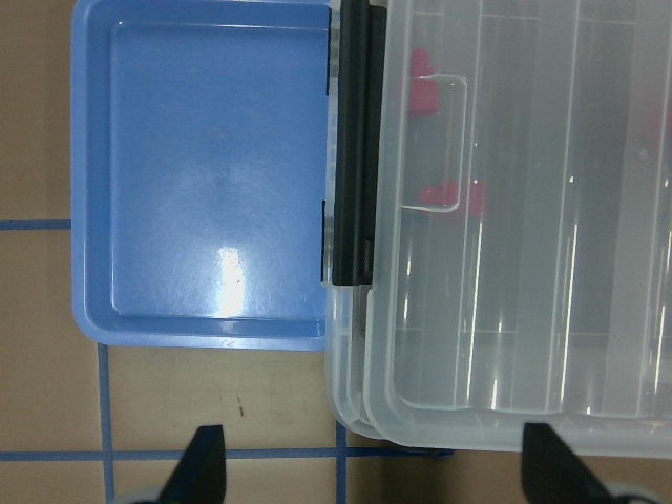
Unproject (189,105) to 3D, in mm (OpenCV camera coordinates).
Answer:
(-144, -140, 464)

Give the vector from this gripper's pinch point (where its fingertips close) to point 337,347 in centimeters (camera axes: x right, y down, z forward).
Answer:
(-1.4, 0.2, 14.9)

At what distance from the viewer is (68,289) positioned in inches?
18.75

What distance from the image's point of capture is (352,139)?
29.8 centimetres

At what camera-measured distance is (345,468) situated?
0.49 metres

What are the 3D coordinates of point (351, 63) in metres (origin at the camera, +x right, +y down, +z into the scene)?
(0.007, -0.114, 0.294)

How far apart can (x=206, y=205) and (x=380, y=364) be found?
0.831 feet

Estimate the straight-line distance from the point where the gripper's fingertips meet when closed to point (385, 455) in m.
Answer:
0.36

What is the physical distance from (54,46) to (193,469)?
0.48 m

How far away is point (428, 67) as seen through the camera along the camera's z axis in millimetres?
308

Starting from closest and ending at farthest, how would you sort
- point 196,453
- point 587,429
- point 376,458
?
point 196,453 < point 587,429 < point 376,458

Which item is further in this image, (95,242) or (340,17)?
(95,242)

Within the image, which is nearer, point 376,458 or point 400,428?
point 400,428

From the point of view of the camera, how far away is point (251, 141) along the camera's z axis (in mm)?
467

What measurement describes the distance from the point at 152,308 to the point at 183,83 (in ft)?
0.72

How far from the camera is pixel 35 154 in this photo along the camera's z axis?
0.47 m

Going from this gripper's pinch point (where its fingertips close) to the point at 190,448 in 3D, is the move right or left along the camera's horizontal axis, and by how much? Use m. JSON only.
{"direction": "left", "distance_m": 0.051}

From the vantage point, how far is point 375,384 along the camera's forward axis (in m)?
0.31

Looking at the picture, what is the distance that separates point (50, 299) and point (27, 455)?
16.2cm

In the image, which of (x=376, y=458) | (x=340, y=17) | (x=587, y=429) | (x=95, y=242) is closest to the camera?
(x=340, y=17)

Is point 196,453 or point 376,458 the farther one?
point 376,458

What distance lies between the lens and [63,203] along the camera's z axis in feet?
1.54

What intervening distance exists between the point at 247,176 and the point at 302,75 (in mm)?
111

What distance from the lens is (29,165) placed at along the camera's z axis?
0.47 metres

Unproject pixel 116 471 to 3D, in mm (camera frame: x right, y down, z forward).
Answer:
(-227, 223, 491)

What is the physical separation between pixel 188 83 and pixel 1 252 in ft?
0.81

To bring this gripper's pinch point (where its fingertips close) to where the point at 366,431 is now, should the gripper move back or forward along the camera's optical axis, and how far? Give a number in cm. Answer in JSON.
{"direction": "forward", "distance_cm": 15.2}
